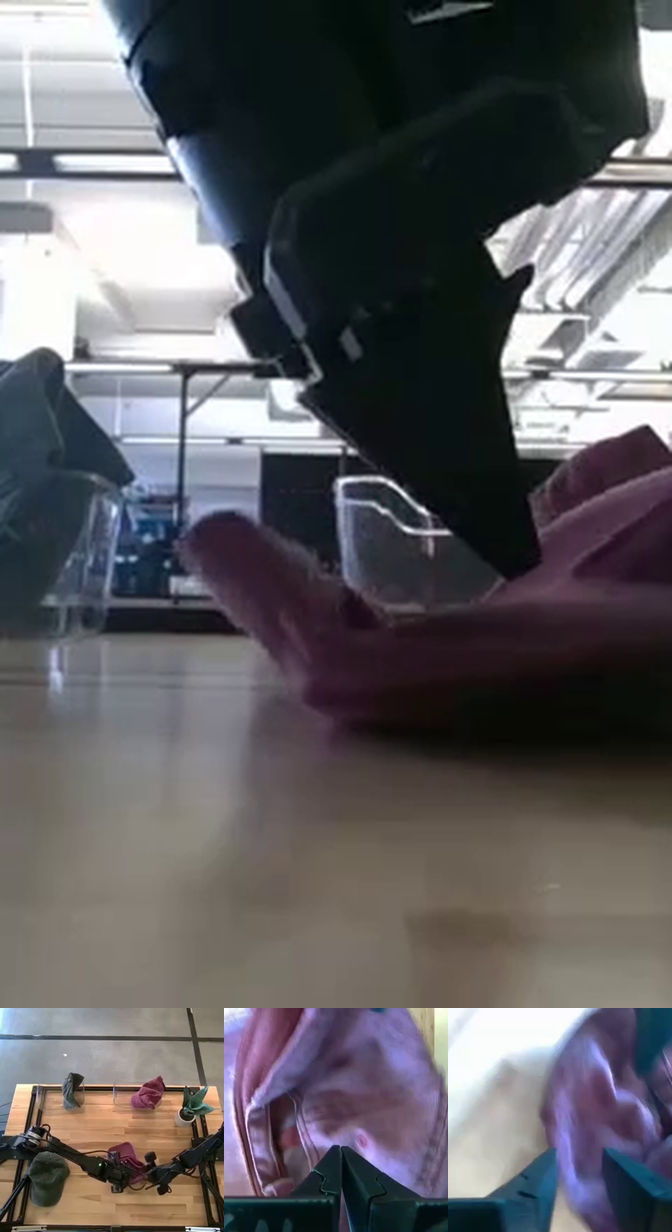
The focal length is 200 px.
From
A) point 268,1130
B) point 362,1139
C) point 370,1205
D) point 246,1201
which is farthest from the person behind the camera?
point 268,1130

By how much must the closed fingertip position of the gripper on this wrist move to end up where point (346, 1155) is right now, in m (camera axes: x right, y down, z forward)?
(0.000, -0.004, -0.018)

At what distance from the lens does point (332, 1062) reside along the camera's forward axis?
0.462 feet

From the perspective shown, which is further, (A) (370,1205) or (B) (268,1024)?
(B) (268,1024)

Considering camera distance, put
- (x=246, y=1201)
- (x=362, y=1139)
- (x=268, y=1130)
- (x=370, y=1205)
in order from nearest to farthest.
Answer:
1. (x=246, y=1201)
2. (x=370, y=1205)
3. (x=362, y=1139)
4. (x=268, y=1130)

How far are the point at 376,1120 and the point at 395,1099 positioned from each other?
0.020 meters

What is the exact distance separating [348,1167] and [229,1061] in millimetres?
133

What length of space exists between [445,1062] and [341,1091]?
8.3 centimetres

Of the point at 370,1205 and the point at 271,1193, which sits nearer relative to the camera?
the point at 370,1205

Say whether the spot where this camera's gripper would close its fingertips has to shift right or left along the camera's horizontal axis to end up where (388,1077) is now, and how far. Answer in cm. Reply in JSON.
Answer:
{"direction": "right", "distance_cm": 3.0}

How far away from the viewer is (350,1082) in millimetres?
143

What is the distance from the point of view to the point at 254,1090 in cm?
14.1

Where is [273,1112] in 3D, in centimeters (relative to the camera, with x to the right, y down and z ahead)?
(-4.6, -0.5, 14.7)

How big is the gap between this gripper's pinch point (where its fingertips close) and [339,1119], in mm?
35

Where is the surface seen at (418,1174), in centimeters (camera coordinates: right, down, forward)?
(4.8, 3.2, 11.8)

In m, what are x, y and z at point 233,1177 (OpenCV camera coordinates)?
(-0.081, 0.045, 0.153)

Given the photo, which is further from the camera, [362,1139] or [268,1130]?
[268,1130]

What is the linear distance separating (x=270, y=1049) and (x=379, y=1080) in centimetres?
7.7

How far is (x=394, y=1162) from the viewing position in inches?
4.69

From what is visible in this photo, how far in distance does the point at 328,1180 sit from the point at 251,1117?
9.9 centimetres

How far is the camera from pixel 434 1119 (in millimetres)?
125

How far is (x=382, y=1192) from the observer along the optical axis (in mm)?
61

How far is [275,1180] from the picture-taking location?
144 millimetres

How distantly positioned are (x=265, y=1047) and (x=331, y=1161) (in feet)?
0.315

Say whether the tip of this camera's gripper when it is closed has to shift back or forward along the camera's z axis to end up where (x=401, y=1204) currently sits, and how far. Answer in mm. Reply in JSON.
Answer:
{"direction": "back", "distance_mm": 66}

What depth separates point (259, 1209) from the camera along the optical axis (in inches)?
1.32

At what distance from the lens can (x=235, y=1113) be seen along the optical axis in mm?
155
